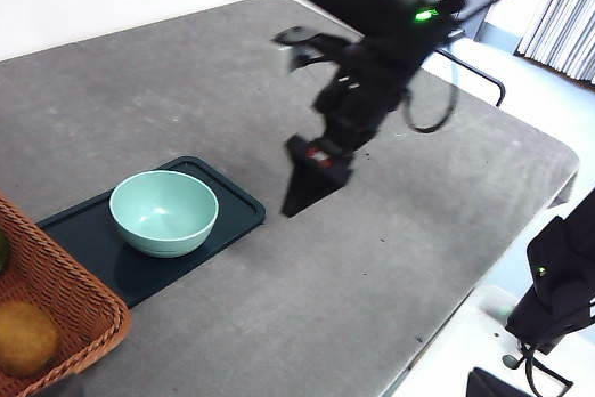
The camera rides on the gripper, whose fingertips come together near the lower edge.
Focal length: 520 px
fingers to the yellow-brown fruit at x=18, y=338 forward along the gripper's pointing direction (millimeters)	293
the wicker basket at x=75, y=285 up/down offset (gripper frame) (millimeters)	down: 125
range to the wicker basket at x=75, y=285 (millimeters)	497
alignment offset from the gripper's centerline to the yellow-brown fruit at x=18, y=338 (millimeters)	left: 225 / down: 149
